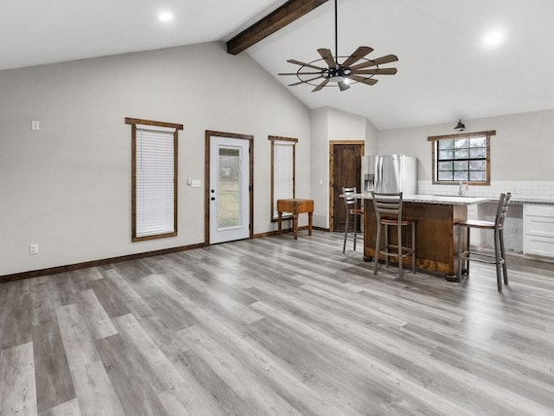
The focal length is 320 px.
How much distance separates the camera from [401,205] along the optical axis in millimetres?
3918

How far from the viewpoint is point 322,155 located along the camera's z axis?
7542mm

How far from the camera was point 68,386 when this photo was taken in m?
1.93

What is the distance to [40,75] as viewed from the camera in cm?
402

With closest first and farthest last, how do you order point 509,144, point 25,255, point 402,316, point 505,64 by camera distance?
point 402,316 < point 25,255 < point 505,64 < point 509,144

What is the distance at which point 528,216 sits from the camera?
508cm

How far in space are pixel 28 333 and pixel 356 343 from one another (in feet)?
8.62

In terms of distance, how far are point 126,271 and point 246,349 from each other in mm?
2695

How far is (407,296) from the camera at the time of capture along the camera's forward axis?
3.43 meters

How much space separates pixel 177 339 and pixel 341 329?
132cm

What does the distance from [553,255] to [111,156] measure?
21.7 feet

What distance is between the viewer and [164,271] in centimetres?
435

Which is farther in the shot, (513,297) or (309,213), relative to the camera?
(309,213)

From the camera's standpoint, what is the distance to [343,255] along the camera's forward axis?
5.20 meters

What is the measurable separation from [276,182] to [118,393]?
5563 mm

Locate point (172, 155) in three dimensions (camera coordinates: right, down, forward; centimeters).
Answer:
(-174, -88, 536)

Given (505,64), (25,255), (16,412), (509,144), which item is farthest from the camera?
(509,144)

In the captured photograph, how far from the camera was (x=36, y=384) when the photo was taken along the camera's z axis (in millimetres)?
1944

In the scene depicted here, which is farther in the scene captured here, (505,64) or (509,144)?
(509,144)

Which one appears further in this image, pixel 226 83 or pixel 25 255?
pixel 226 83

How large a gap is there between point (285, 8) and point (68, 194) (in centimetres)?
406

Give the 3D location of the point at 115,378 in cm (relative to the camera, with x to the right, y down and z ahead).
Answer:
(-102, 107, 201)

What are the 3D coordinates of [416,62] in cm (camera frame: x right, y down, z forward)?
(224, -234, 525)
